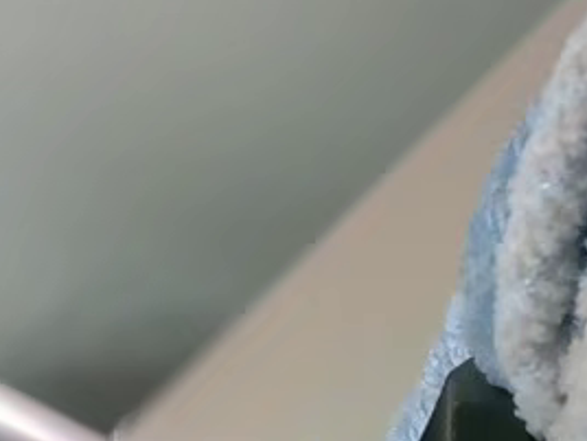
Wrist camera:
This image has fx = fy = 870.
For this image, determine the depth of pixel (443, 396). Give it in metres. 0.071m from the camera.
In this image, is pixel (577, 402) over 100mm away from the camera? no
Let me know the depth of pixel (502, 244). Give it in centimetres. The camera is 6.9cm from pixel (502, 244).
